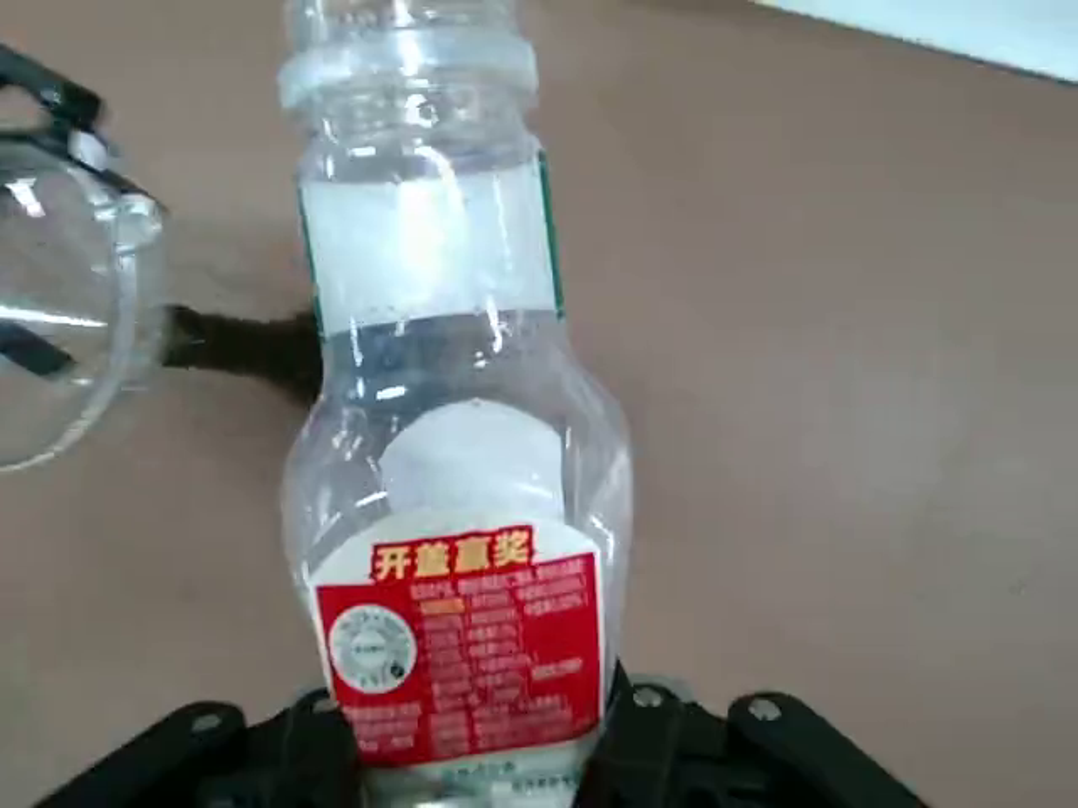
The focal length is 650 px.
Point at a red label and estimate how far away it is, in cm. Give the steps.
Position in the image: (465, 655)
Edges: (331, 664), (596, 627)
Apparent size = sqrt((596 - 331)^2 + (664 - 627)^2) = 268 px
Real size: about 3.7 cm
Distance = focal length * real size / apparent size = 650 * 3.7 / 268 = 9.0 cm
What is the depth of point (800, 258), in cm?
53.5
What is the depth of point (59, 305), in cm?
28.2
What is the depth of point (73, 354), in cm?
28.4
